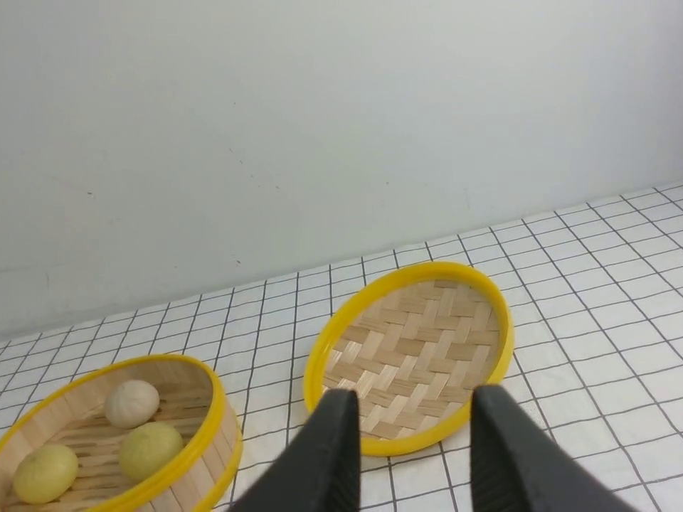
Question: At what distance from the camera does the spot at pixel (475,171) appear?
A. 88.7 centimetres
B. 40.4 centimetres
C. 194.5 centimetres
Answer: A

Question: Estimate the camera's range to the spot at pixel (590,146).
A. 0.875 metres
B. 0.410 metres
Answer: A

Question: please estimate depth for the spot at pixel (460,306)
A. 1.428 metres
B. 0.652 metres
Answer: B

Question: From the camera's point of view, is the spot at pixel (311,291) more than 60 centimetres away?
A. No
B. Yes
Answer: B

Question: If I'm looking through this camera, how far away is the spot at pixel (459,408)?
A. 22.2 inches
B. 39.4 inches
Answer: A

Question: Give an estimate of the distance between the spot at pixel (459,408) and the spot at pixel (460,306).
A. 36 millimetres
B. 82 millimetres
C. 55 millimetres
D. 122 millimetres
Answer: D

